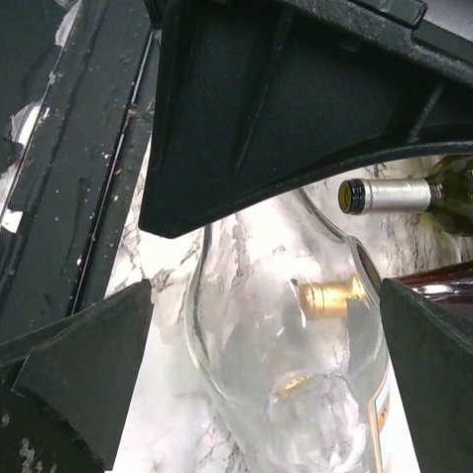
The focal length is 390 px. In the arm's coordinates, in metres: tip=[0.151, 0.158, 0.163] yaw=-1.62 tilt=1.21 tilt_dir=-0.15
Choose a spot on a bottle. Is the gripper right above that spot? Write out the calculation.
Bottle: pixel (472, 195)
Going straight down, the gripper lands at: (217, 331)
Offset right in the image: about 0.190 m
Offset up in the image: about 0.102 m
Image right, in the arm's axes = (cos(yaw), sin(yaw)) = (cos(-1.62), sin(-1.62)) = (-0.049, -0.999)
Image up, in the arm's axes = (-sin(yaw), cos(yaw)) = (0.999, -0.049)
Move = offset right * image right + offset up * image up = 0.190 * (-0.049, -0.999) + 0.102 * (0.999, -0.049) = (0.093, -0.195) m
Target = tip + move = (0.151, 0.158) + (0.093, -0.195) = (0.244, -0.037) m
Distance to move = sqrt(0.093^2 + (-0.195)^2) = 0.216 m
Lined up (within 0.02 m)? 0.216 >= 0.02, so no
